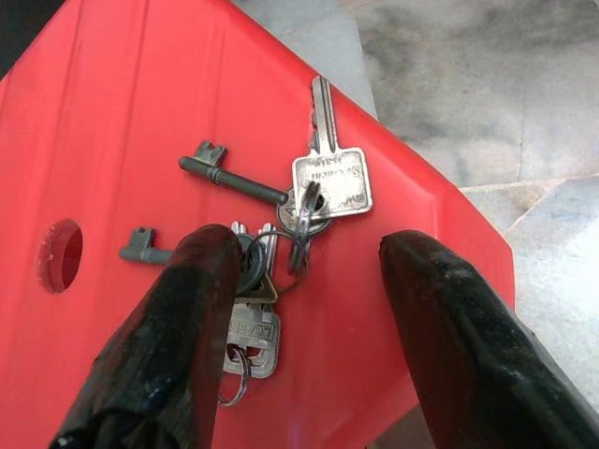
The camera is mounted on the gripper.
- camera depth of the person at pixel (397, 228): not in view
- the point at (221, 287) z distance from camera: 79mm
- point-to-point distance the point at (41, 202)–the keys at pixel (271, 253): 141mm
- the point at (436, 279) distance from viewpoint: 70mm
